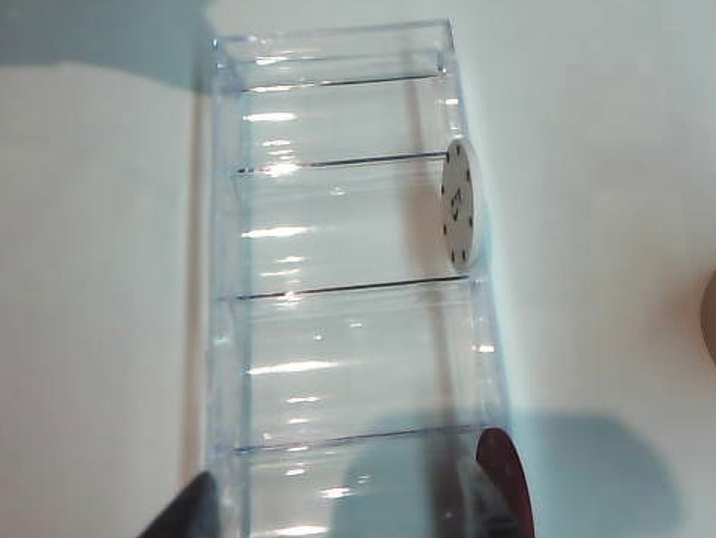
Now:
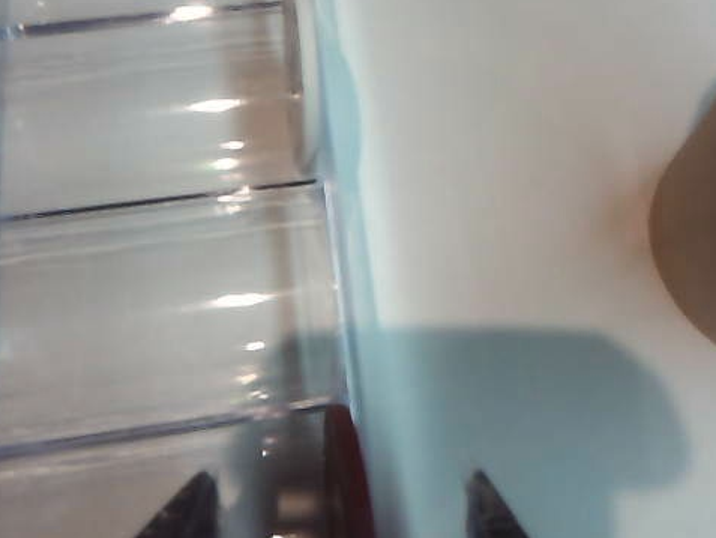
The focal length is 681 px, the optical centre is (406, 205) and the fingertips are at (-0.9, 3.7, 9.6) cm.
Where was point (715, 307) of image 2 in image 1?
out of view
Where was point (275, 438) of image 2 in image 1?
[437, 449]
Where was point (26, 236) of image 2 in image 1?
[269, 307]
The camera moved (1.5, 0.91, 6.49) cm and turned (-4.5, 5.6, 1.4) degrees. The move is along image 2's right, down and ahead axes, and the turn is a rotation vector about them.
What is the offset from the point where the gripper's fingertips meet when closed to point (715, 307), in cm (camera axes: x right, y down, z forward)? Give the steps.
In image 1: out of view, so can't triangulate
Estimated depth ≈ 12.4 cm
Right of the camera = (x - centre x) × depth / focal length = (715 - 406) × 12.4 / 681 = 5.6 cm
Down from the camera = (y - centre y) × depth / focal length = (307 - 205) × 12.4 / 681 = 1.9 cm
Offset = (right, down, depth) - fingertips = (5.6, 1.9, 12.4) - (-0.9, 3.7, 9.6) = (6.5, -1.8, 2.8) cm
Between the fingers? no
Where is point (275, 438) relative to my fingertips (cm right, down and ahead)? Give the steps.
In image 1: (437, 449)
Lens distortion: small
Without the rotation = (437, 449) rotated by (4.5, -5.6, -1.4) degrees = (376, 390)
Shift in x = 376 - 275 = 101 px
Pixels from centre = 376 - 406 = -30 px
Depth = (focal length × move right - pixels from centre × move ahead) / shift = (681 × 1.5 - (-30) × 6.49) / 101 = (1021.5 - (-194.7)) / 101 = 1216.2 / 101 = 12.0 cm
Right of the camera = (x - centre x) × depth / focal length = (275 - 406) × 12.0 / 681 = -2.3 cm
Down from the camera = (y - centre y) × depth / focal length = (438 - 205) × 12.0 / 681 = 4.1 cm
Offset = (right, down, depth) - fingertips = (-2.3, 4.1, 12.0) - (-0.9, 3.7, 9.6) = (-1.4, 0.4, 2.4) cm
Between the fingers? no
